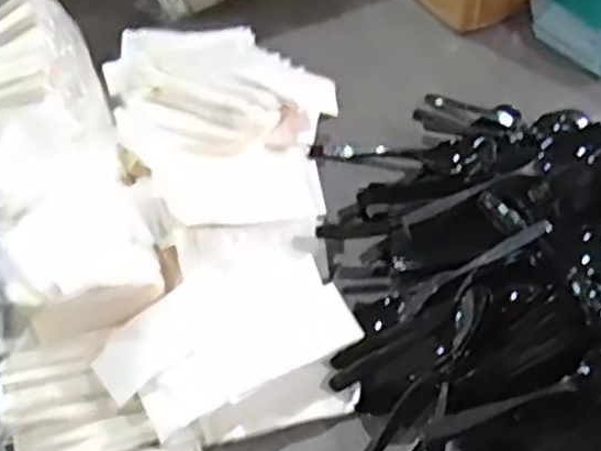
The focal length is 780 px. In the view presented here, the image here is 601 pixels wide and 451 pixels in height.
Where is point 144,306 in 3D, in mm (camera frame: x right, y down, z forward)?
(-111, 58, 556)

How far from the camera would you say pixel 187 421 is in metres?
0.506

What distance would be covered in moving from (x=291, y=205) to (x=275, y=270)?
0.059m

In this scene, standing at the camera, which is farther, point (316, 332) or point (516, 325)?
point (316, 332)

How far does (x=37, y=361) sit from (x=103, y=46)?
0.420 m

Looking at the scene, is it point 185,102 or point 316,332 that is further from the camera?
point 185,102

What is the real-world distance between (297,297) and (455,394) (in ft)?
0.435

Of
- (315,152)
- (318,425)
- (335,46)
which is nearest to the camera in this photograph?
(318,425)

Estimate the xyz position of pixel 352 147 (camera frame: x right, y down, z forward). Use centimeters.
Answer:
(4.5, -6.7, 68.9)

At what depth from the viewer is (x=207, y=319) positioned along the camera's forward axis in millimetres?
547

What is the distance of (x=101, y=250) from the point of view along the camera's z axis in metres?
0.542

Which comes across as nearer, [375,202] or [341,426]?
[341,426]

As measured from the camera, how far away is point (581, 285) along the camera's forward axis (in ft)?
1.575

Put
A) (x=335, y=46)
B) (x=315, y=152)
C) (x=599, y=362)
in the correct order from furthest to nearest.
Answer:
(x=335, y=46) → (x=315, y=152) → (x=599, y=362)

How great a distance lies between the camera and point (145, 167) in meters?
0.598

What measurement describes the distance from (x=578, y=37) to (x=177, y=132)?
382 millimetres

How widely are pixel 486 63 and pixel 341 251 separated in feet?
0.896

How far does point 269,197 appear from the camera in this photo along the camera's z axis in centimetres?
60.9

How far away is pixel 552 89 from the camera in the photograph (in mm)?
727

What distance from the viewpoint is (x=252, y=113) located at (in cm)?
64.9

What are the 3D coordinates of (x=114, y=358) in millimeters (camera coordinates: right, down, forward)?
(-126, 90, 529)

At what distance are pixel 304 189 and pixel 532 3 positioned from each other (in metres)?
0.325

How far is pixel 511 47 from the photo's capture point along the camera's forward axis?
775 millimetres
